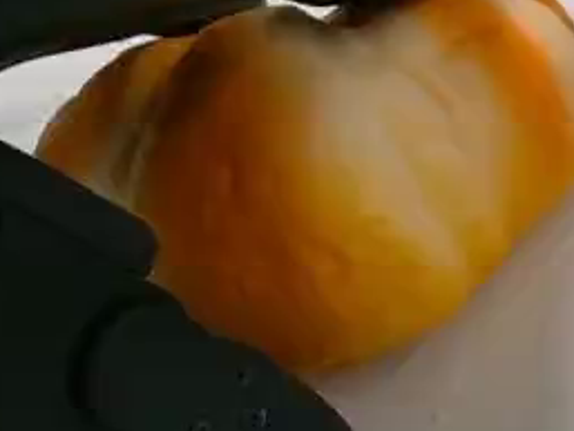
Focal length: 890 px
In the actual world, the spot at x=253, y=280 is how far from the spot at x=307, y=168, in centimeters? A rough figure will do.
approx 2cm
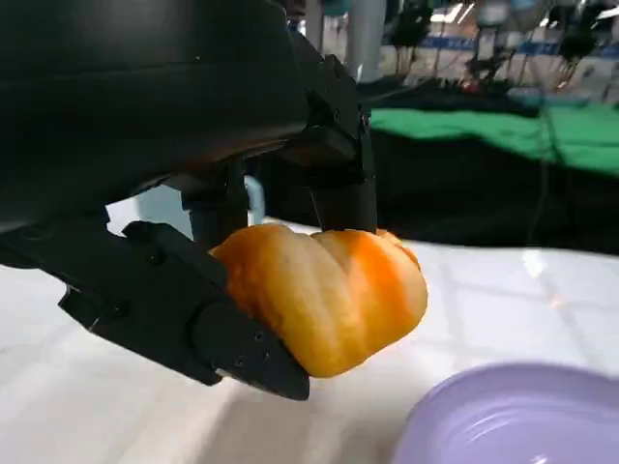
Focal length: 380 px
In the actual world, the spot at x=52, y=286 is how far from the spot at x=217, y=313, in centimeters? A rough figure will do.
approx 29cm
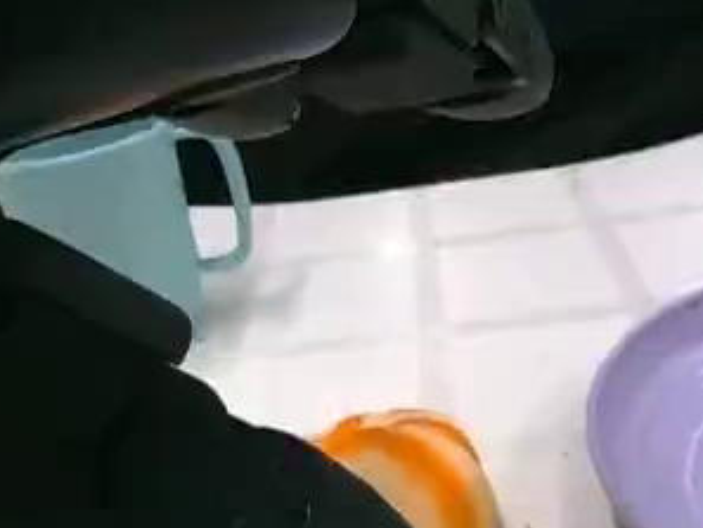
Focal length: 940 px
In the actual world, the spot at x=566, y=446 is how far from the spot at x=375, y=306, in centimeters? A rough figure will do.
approx 13cm
